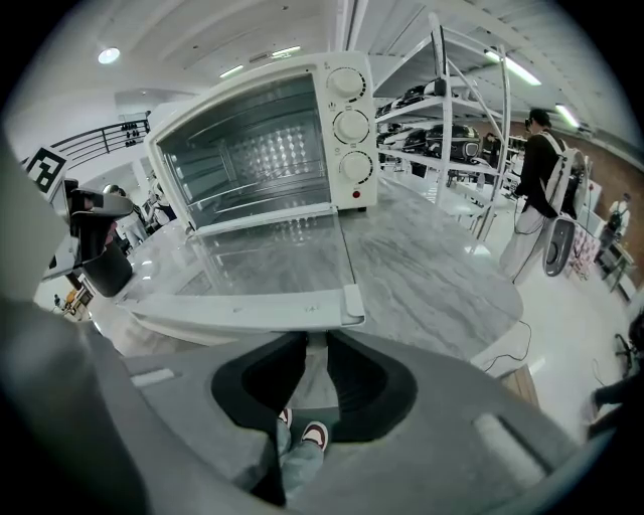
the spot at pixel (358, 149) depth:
19.9 centimetres
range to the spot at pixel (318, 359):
11.5 centimetres
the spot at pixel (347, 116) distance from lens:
16.9 centimetres
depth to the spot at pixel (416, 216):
25.4 centimetres
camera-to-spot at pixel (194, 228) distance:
29.4 centimetres
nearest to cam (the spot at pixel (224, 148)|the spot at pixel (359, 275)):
The spot at pixel (359, 275)
